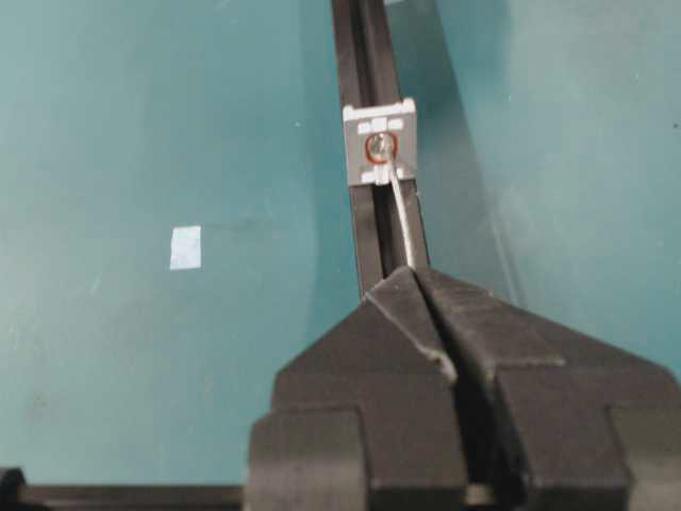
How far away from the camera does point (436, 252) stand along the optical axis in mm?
231

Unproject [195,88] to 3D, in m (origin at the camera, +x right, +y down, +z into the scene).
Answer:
(-0.059, -0.073, 0.288)

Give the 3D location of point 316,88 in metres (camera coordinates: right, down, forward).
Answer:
(-0.008, -0.072, 0.281)

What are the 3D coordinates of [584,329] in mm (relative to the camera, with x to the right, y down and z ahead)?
(76, 19, 211)

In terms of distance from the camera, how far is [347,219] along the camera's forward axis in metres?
0.243

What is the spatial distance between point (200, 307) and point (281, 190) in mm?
54

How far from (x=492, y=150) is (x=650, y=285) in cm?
7.4

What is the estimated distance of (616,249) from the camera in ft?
0.740

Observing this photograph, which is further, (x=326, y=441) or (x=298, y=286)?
(x=298, y=286)

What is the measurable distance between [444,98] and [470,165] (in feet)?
0.118

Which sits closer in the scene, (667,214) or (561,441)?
(561,441)

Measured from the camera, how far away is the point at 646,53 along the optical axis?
275 mm

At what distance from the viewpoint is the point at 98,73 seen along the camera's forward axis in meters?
0.298

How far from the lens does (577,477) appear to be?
70 mm

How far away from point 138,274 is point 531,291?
13.1cm

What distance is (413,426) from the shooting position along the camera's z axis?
0.075 meters

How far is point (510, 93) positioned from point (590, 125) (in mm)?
33

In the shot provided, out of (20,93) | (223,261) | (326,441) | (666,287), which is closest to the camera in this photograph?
(326,441)

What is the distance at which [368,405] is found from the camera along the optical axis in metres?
0.078

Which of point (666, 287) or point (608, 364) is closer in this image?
point (608, 364)

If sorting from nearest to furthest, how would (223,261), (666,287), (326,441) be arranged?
(326,441), (666,287), (223,261)

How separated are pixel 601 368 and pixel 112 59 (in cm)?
27.5

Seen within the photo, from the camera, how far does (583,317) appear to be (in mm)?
213
